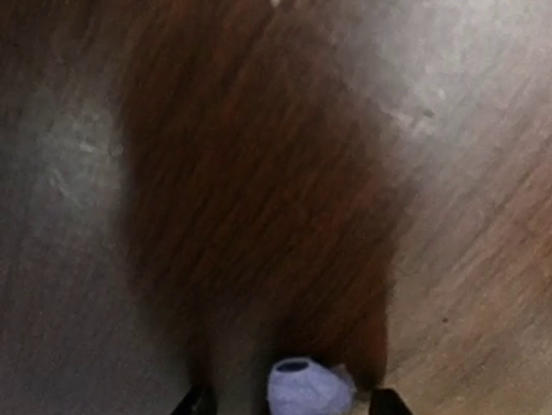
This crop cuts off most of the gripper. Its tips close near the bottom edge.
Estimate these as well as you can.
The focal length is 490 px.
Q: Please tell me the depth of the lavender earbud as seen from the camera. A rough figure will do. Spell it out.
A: nine centimetres
